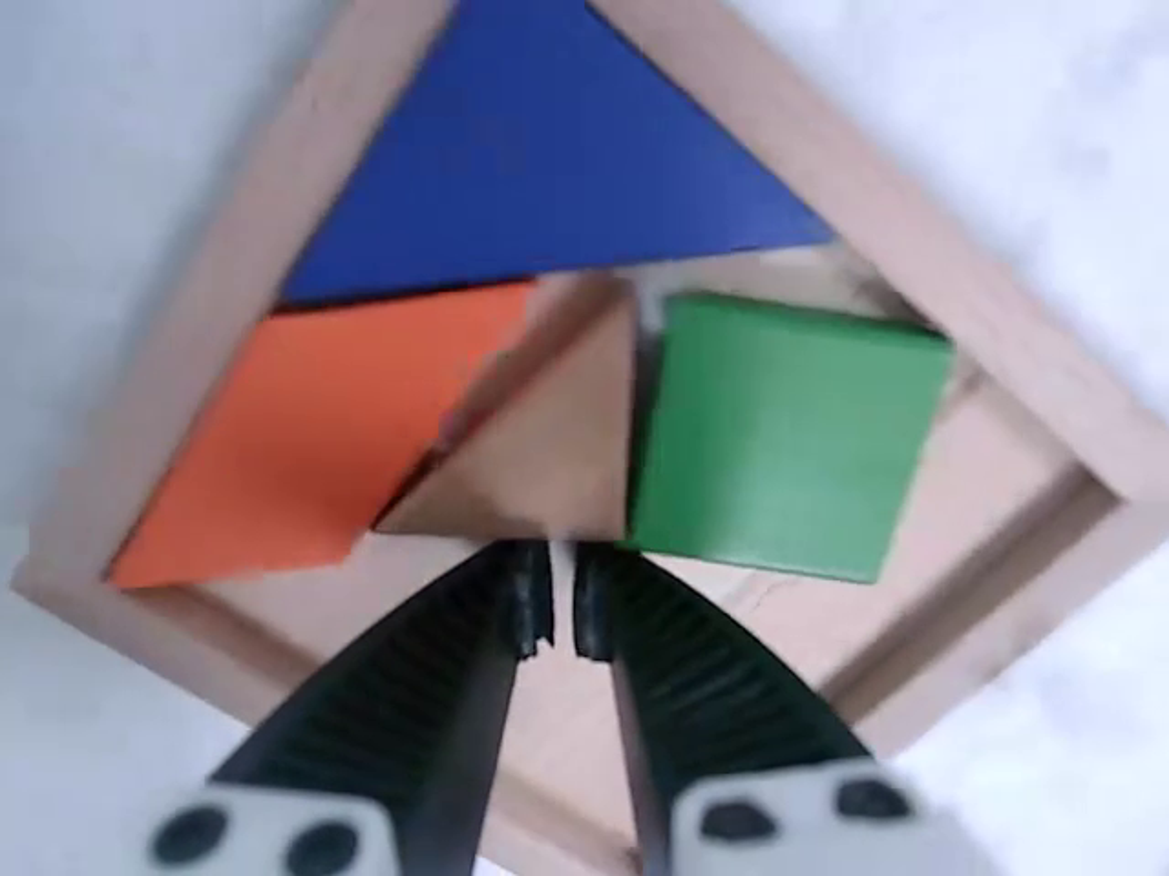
| true width of the green square | 40 millimeters |
| viewer distance to the square wooden tray | 116 millimeters |
| depth to the small tan wooden triangle at pixel (539, 458) | 116 millimeters |
| spatial distance the large dark blue triangle at pixel (550, 154) to the square wooden tray at pixel (1023, 426) | 75 millimeters |
